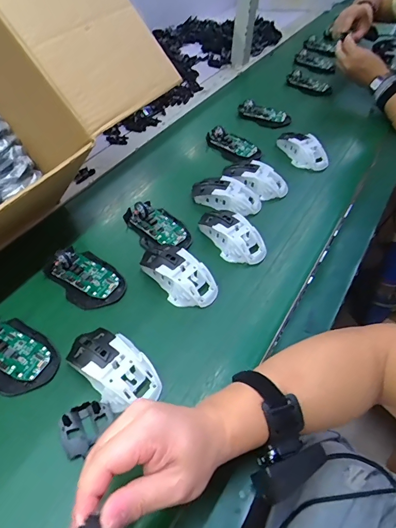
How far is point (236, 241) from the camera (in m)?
0.54
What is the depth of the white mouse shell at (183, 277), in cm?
50.6
